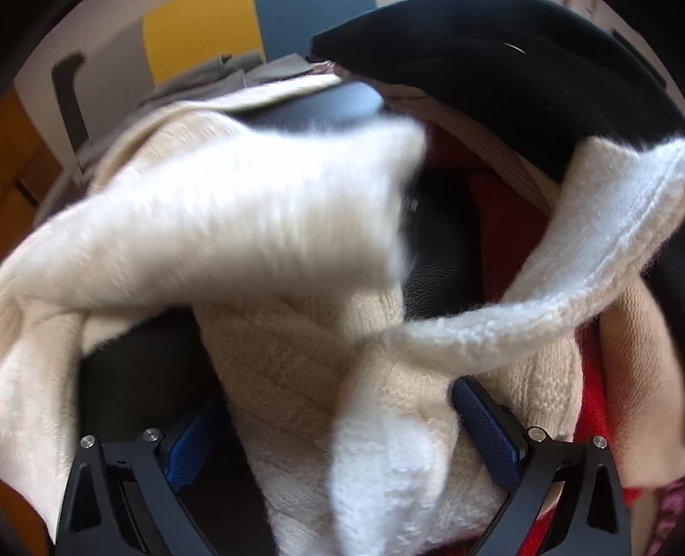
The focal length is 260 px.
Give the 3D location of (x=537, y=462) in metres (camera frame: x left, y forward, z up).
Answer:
(-0.052, 0.045, -0.044)

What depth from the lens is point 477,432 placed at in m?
0.077

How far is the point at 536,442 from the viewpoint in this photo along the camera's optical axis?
0.053 m

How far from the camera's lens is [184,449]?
0.199 feet

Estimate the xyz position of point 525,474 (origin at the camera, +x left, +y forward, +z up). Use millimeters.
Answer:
(-47, 43, -45)

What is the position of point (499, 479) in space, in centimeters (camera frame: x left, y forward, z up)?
(-4.9, 5.6, -5.6)

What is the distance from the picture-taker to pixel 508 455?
5.5 centimetres

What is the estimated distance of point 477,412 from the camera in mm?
78

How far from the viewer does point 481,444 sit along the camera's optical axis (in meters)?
0.073

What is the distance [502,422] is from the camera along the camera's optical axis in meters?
0.067

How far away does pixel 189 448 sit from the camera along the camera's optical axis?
0.211 ft

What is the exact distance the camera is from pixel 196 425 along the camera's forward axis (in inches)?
2.87
